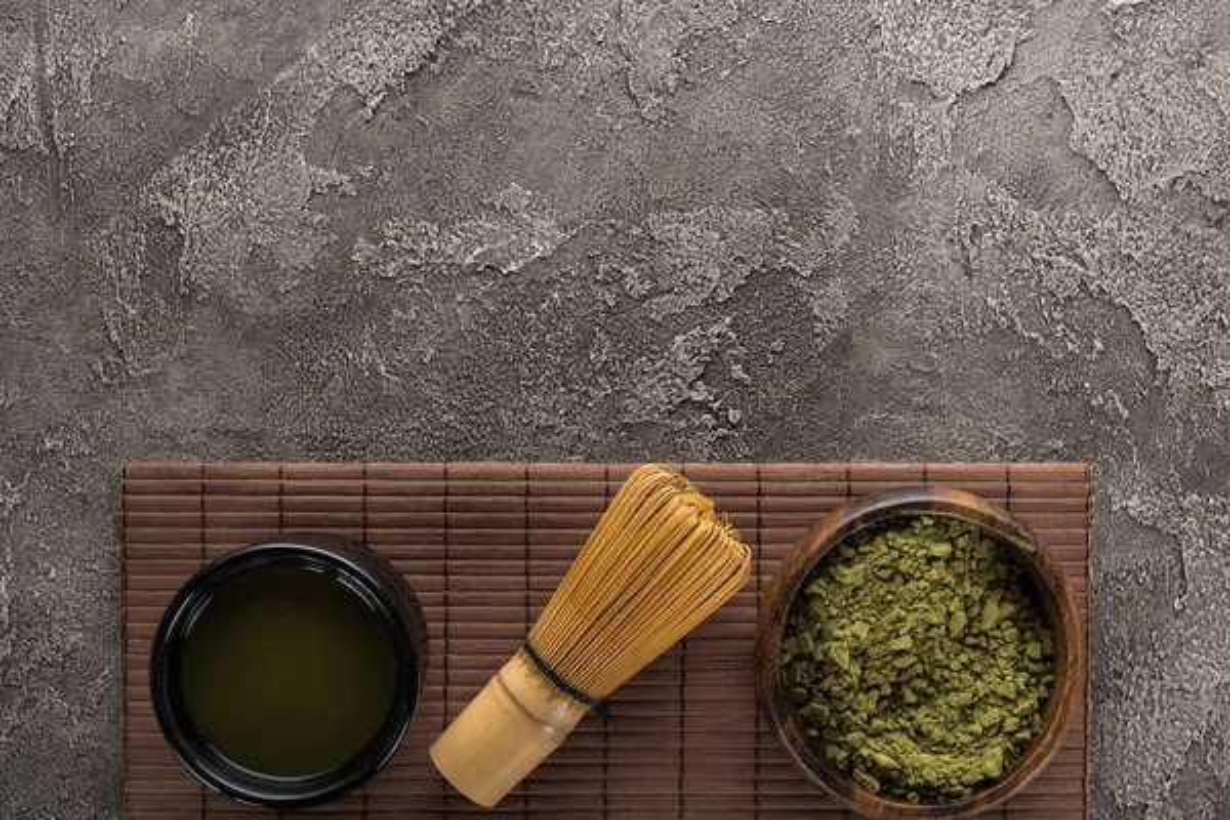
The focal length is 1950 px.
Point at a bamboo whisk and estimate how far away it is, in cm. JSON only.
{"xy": [599, 630], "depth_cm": 58.2}
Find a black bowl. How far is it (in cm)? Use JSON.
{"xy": [365, 585], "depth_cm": 57.6}
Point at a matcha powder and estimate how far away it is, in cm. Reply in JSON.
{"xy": [919, 659], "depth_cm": 58.4}
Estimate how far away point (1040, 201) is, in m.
0.663
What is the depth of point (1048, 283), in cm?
66.2
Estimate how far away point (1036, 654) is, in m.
0.589
